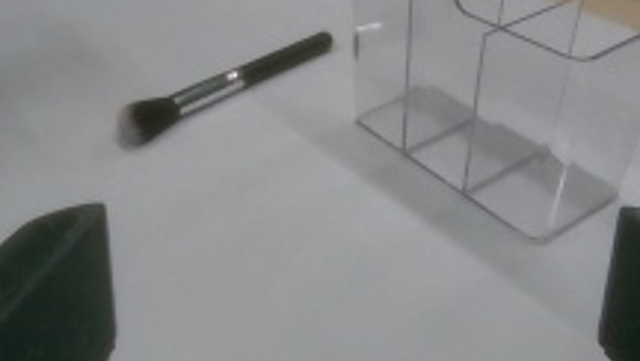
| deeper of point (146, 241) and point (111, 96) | point (111, 96) |
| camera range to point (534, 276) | 260mm |
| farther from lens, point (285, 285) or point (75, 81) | point (75, 81) |
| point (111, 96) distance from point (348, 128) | 147mm |
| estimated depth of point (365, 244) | 278mm |
